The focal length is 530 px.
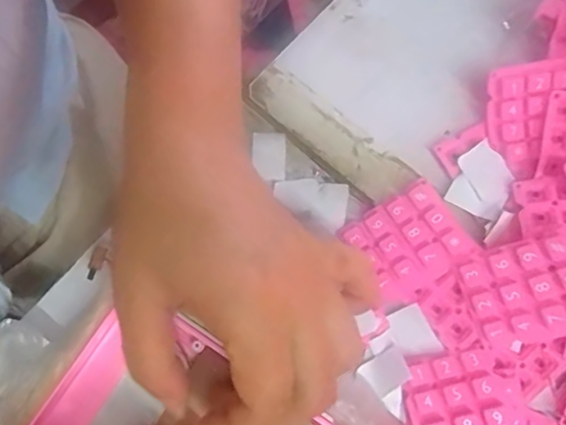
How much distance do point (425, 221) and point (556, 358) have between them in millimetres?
98

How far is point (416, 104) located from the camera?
32.8 centimetres

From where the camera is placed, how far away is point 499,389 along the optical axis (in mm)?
277

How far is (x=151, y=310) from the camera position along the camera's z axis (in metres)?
0.200

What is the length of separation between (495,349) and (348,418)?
0.281ft

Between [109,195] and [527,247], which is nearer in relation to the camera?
[527,247]

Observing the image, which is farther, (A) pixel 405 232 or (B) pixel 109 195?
(B) pixel 109 195

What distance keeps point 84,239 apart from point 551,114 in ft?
1.022

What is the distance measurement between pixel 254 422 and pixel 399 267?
128mm

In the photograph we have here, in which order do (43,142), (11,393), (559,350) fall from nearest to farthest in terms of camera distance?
(11,393) < (559,350) < (43,142)

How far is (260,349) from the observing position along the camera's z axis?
188mm

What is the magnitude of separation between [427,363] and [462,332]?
2.5cm

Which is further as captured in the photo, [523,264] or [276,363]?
[523,264]

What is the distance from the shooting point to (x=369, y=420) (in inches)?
10.34

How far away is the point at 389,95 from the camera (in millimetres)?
328

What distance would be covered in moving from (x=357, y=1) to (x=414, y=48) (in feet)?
0.156

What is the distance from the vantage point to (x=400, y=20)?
0.341 meters

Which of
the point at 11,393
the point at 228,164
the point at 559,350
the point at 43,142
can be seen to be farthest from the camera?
the point at 43,142

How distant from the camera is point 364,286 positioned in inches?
9.55

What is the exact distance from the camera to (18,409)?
0.247 m

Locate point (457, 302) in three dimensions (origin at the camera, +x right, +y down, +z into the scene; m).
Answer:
(0.093, 0.048, 0.287)

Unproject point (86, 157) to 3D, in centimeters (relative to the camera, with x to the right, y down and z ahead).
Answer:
(-14.4, -4.0, 37.8)

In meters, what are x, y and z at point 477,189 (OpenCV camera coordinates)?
(0.109, -0.013, 0.302)
